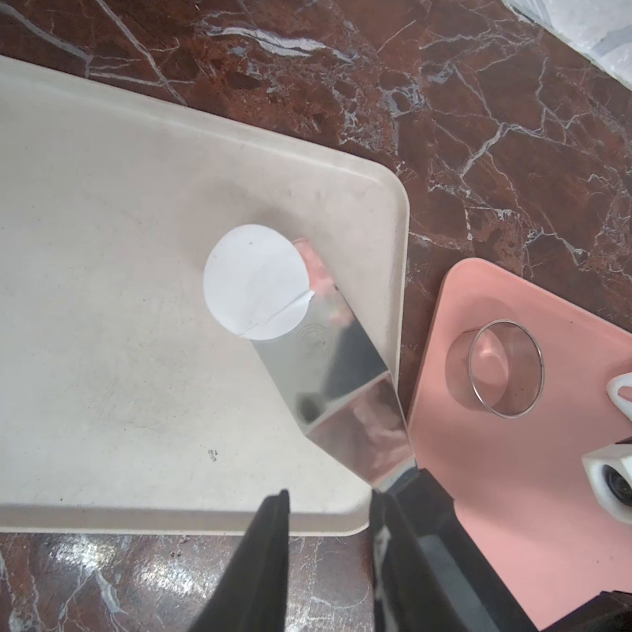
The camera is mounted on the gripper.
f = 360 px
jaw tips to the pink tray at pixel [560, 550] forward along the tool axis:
4.9 in
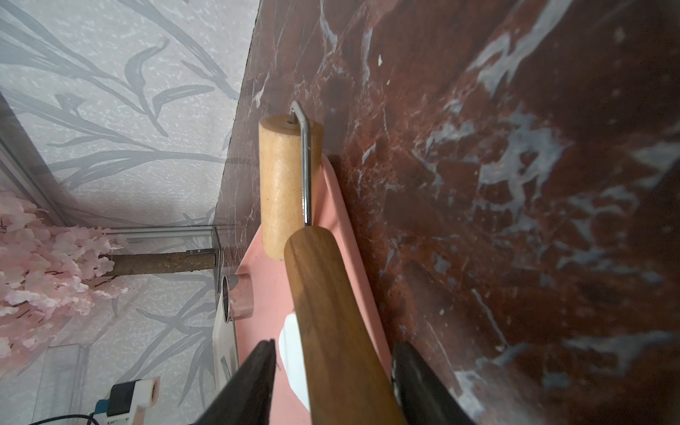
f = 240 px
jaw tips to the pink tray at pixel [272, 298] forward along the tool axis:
6.1 in
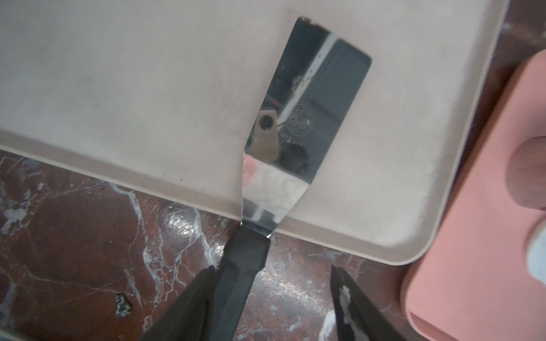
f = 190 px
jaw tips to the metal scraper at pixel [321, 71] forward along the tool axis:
3.8 in
